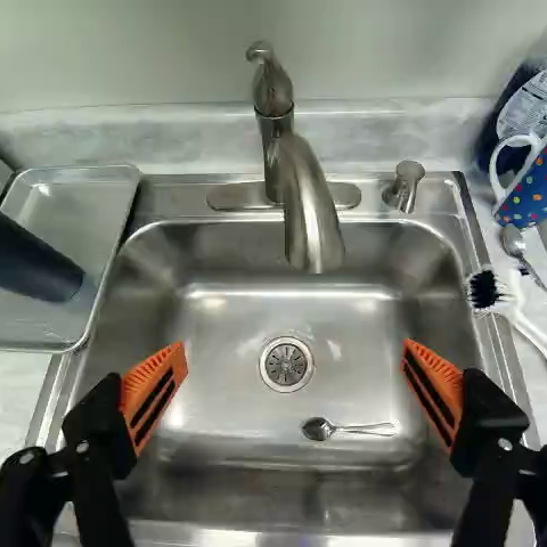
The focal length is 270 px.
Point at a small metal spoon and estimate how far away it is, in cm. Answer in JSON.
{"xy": [317, 427], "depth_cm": 51.6}
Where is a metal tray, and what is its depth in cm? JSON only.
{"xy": [76, 207], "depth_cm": 47.8}
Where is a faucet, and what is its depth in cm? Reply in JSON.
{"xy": [296, 187], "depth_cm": 21.9}
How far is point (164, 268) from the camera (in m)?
0.538
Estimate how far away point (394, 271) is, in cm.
53.7
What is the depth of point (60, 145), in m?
0.465
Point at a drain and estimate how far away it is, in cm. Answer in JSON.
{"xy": [286, 359], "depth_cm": 58.0}
